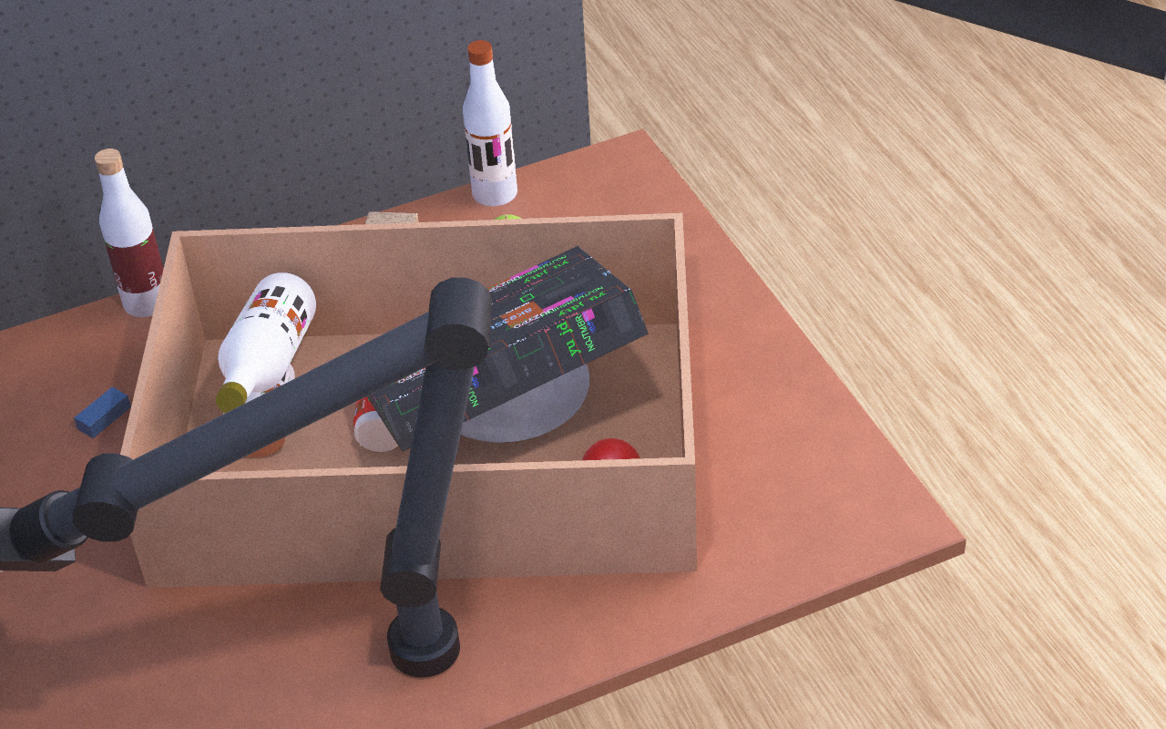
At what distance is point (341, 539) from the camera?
211.7 cm

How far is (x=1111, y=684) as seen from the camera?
9.385ft

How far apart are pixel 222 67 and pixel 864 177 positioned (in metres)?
1.468

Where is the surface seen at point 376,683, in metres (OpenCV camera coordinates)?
(-0.214, 0.331, 2.065)

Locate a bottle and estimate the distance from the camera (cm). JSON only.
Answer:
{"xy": [264, 338], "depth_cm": 217.8}

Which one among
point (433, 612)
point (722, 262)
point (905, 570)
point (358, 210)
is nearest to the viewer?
point (433, 612)

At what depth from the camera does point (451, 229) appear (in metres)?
2.327

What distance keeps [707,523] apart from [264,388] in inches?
20.08

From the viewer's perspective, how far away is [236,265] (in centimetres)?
236.7

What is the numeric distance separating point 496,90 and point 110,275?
653 millimetres

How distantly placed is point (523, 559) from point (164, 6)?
0.914m

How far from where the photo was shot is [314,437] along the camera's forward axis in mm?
2322

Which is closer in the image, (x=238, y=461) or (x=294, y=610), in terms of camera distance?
(x=294, y=610)

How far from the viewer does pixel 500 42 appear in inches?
110.48

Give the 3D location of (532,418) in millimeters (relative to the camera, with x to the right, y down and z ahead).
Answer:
(-59, 63, 2321)

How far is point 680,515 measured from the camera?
6.852 feet

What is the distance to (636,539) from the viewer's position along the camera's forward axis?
2.115 m

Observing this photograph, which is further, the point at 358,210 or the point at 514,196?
the point at 358,210
